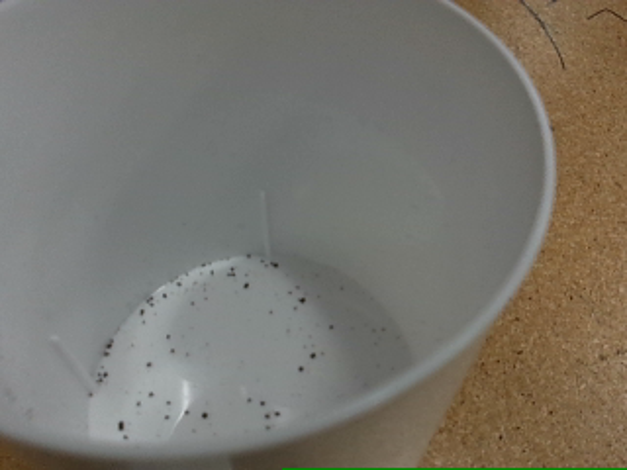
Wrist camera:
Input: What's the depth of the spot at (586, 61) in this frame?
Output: I'd estimate 35.2 centimetres.
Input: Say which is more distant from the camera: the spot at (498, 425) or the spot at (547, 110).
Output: The spot at (547, 110), I'd say.
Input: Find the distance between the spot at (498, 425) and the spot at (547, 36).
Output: Just about 24.6 centimetres.
